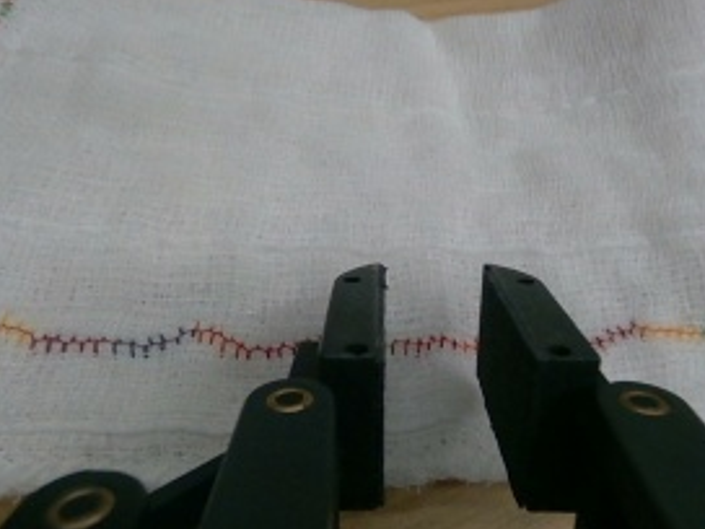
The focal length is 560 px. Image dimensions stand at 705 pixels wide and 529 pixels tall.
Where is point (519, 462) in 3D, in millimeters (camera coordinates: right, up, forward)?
(24, -28, 78)

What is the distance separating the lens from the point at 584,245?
6.10 inches

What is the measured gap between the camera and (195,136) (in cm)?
15.3

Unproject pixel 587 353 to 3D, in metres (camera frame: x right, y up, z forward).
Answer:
(0.031, -0.012, 0.073)

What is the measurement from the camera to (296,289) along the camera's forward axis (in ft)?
0.45

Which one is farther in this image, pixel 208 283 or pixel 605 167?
pixel 605 167

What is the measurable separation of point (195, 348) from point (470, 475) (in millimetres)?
68

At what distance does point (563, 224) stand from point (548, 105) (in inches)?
1.95

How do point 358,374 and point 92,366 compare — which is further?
point 92,366

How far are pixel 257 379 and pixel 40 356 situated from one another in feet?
0.15

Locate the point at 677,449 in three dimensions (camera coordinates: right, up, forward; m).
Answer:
(0.036, -0.020, 0.059)

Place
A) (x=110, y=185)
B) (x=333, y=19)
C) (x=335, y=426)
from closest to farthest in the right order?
(x=335, y=426) < (x=110, y=185) < (x=333, y=19)

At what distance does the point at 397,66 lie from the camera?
0.18 m

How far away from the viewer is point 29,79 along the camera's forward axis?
0.500ft

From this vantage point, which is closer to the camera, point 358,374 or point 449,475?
point 358,374

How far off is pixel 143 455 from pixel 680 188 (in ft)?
0.53

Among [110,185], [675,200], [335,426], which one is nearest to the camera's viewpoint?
[335,426]

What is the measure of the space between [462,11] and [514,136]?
0.06 metres

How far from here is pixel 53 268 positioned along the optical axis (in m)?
0.13

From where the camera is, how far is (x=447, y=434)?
116 mm

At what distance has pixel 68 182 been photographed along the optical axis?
0.14 m

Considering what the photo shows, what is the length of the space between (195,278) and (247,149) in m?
0.04

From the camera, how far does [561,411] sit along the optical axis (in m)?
0.07
